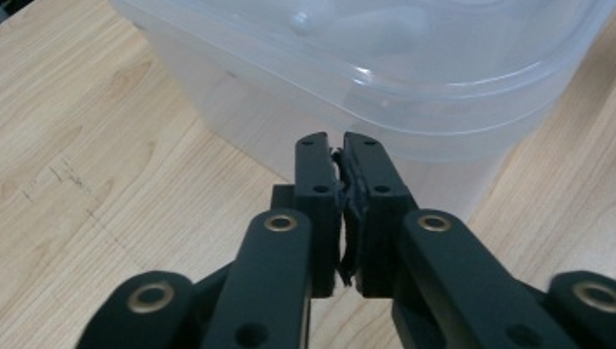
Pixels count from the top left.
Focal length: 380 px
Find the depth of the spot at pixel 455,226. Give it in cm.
7 cm.

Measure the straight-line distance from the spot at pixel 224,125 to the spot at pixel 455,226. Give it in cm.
About 16 cm.

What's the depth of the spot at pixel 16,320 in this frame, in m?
Estimated at 0.19 m.

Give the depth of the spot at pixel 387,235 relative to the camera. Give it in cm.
Estimated at 9 cm.

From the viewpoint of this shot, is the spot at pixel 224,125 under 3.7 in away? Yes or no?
no

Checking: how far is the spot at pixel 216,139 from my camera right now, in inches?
Around 9 in.

